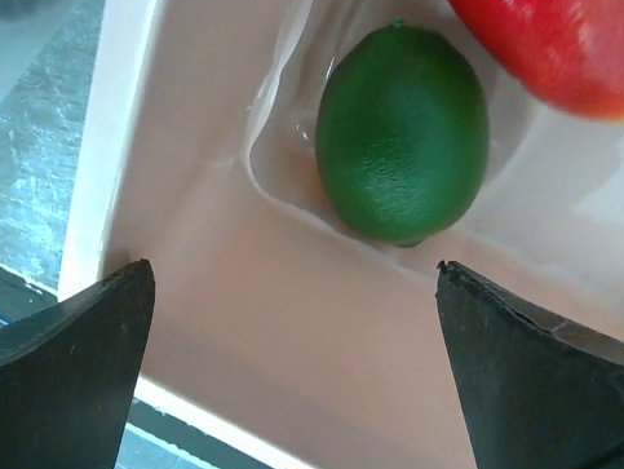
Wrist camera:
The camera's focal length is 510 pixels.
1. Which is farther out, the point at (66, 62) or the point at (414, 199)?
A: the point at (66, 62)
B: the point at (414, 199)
A
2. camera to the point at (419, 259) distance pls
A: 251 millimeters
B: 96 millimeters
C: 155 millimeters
A
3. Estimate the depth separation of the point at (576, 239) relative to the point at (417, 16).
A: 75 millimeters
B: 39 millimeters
B
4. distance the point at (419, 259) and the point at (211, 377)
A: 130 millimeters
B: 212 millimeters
A
